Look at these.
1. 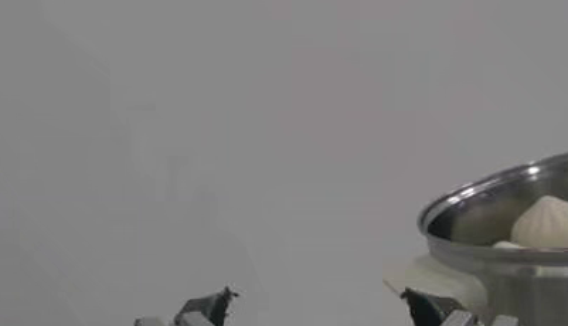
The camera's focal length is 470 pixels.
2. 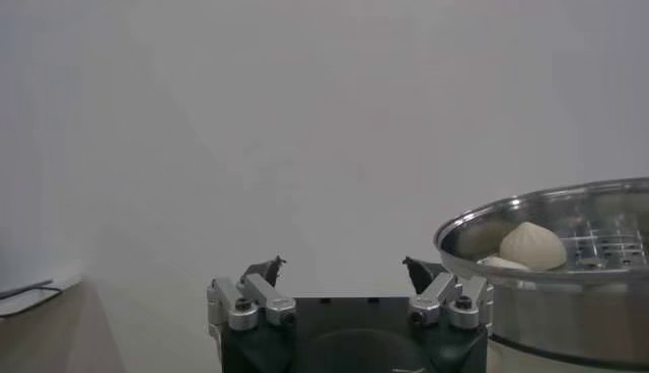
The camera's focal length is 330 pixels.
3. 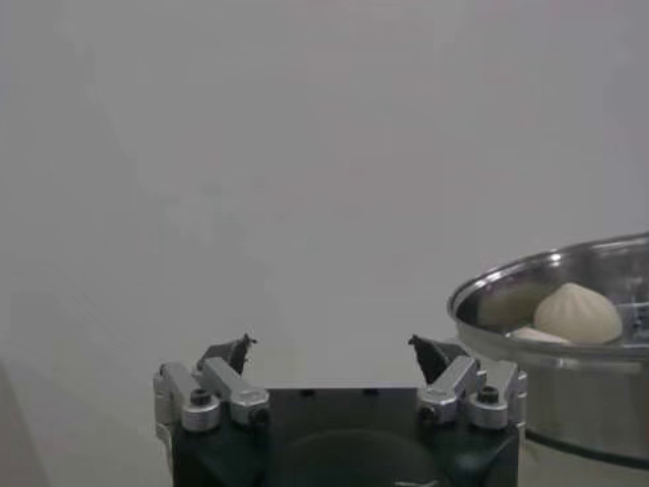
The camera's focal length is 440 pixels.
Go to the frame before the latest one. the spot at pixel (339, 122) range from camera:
63.3 centimeters
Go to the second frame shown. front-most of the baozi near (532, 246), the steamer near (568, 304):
the steamer
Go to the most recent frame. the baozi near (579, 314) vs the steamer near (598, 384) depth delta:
14.5 centimeters
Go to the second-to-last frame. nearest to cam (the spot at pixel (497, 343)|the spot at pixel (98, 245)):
the spot at pixel (497, 343)
